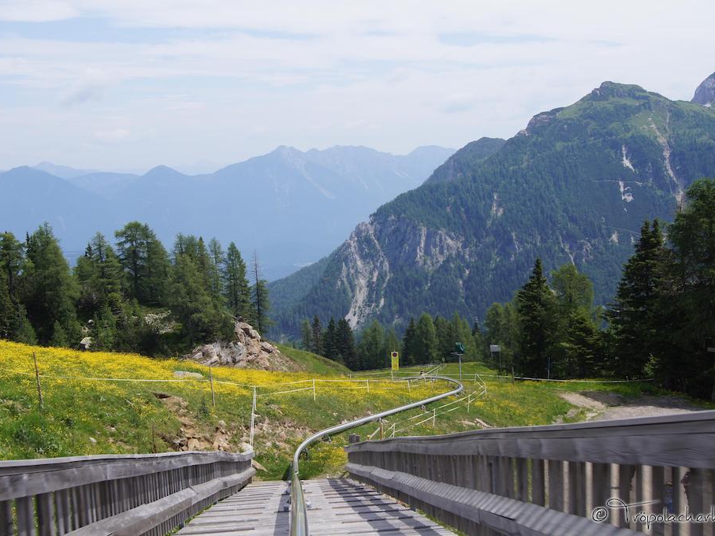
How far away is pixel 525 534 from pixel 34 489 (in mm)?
3383

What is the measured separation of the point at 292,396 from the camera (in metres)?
31.1

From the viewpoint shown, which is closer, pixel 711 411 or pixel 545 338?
pixel 711 411

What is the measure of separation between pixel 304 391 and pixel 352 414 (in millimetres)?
4366

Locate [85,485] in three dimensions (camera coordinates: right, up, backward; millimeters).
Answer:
(-2156, -1728, -4988)

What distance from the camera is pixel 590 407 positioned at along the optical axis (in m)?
38.6

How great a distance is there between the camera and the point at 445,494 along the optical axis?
732 cm

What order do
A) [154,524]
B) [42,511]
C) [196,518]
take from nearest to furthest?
1. [42,511]
2. [154,524]
3. [196,518]

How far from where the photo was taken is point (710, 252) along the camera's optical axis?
126 feet

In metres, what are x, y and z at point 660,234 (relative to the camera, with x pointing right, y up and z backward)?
(24.05, 2.66, -50.98)

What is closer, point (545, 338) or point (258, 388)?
point (258, 388)

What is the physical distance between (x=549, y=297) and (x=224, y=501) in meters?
56.8

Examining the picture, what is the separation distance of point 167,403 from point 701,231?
32670 mm

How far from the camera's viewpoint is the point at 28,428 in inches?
507

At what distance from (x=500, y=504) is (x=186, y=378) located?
28551mm

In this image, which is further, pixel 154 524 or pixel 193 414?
pixel 193 414

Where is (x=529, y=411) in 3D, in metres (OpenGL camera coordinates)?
(9.79, -8.21, -36.43)

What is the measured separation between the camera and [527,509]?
4809mm

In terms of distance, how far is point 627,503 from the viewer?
11.5 ft

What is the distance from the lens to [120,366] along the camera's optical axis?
3111 centimetres

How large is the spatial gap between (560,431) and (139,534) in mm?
4301

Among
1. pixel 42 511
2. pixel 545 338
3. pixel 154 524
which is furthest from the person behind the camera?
pixel 545 338

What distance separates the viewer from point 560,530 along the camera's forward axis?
4.13 m
